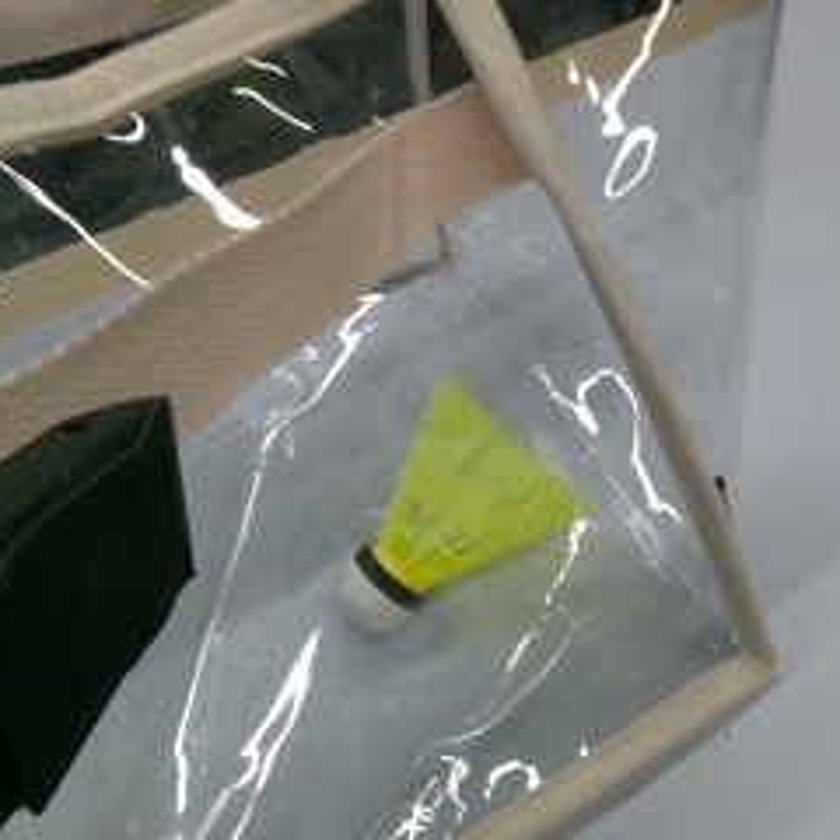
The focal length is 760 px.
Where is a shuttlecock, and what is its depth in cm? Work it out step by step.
Pixel: (463, 502)
Edges: (351, 618), (516, 441)
Size in pixels = sqrt((516 - 351)^2 + (618 - 441)^2) = 242 px
True size ≈ 7.8 cm
Depth = focal length * true size / size in pixels = 760 * 7.8 / 242 = 24.5 cm
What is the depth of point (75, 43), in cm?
23.3
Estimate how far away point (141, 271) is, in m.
0.398
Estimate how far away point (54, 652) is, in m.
0.066
